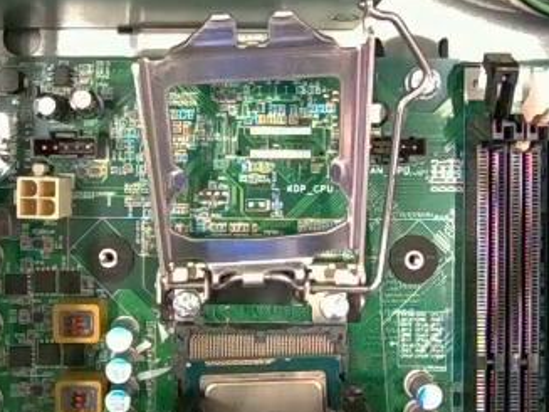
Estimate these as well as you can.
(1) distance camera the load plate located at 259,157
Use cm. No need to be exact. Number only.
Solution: 16
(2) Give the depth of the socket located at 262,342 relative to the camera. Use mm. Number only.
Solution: 163
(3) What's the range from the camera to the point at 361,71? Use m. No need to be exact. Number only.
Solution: 0.14
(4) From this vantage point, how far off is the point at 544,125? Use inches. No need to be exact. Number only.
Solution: 6
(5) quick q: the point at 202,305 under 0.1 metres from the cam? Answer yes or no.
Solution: No
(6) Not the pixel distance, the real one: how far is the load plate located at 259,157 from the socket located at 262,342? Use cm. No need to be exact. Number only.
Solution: 4
